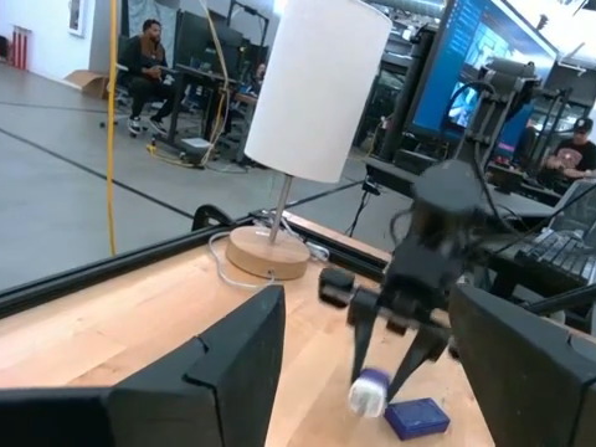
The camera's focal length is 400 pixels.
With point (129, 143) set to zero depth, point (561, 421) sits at -4684 millimeters.
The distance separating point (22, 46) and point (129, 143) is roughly 2758 millimeters.
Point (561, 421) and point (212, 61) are 4866 millimeters apart.
